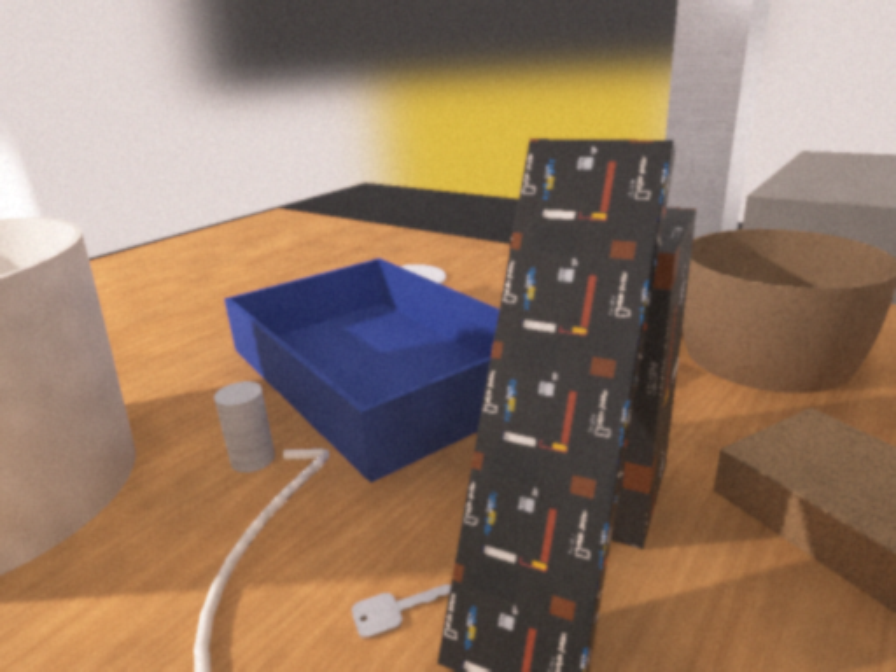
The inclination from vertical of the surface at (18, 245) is 3°.
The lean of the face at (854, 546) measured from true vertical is 0°.
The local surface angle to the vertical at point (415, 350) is 90°.
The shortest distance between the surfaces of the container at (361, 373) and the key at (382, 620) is 10.0 cm.
